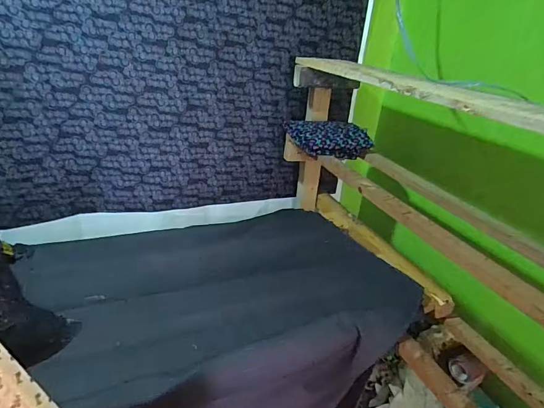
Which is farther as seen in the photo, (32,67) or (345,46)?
(345,46)

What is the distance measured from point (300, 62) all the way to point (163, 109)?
1.263 ft

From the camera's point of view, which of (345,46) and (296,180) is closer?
(345,46)

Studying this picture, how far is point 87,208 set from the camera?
1.039 meters

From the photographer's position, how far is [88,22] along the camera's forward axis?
0.851 metres

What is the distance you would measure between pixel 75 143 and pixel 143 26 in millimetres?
342

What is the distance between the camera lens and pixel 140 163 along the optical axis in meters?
1.026

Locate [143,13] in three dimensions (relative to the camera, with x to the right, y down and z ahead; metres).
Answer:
(-0.305, -0.452, 0.875)

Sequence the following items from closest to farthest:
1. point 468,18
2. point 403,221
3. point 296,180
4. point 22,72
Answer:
point 403,221
point 22,72
point 468,18
point 296,180

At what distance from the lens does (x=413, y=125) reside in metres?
1.227

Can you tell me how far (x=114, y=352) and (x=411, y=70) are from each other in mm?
1076

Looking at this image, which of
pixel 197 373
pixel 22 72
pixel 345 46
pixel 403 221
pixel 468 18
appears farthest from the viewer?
pixel 345 46

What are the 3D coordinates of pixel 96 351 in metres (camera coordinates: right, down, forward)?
(-0.288, 0.241, 0.604)

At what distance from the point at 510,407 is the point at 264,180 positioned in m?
0.870

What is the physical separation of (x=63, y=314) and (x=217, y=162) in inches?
23.36

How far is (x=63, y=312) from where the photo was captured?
673 mm

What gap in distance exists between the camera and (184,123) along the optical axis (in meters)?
1.022

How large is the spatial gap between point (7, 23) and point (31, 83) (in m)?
0.126

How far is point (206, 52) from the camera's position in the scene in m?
0.971

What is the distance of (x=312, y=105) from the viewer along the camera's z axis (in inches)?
42.72

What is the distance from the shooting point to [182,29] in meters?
0.922

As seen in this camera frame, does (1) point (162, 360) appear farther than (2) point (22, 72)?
No

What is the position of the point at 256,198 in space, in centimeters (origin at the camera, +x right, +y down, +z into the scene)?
(-5.0, -1.9, 122.3)
